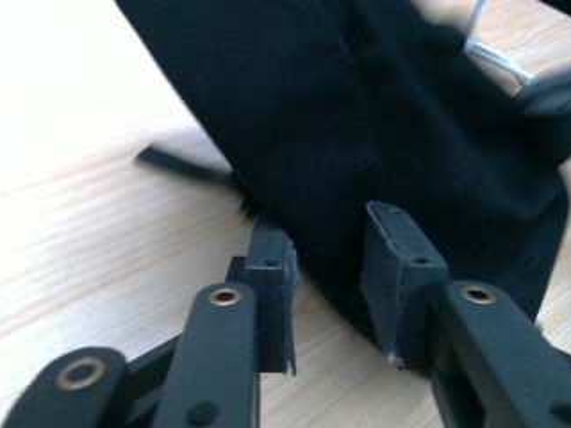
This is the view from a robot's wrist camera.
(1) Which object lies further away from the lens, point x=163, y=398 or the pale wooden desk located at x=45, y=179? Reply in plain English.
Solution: Of point x=163, y=398 and the pale wooden desk located at x=45, y=179, the camera is farther from the pale wooden desk located at x=45, y=179.
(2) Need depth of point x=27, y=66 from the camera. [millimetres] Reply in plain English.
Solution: Point x=27, y=66 has a depth from the camera of 263 mm.
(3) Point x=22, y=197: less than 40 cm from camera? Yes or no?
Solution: Yes.
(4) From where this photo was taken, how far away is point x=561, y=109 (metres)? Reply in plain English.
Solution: The estimated depth of point x=561, y=109 from the camera is 0.12 m.
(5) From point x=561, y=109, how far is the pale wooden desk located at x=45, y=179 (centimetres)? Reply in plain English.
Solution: The direct distance between point x=561, y=109 and the pale wooden desk located at x=45, y=179 works out to 23 cm.
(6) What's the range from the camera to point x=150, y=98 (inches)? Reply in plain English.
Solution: From the lens, point x=150, y=98 is about 10 in away.
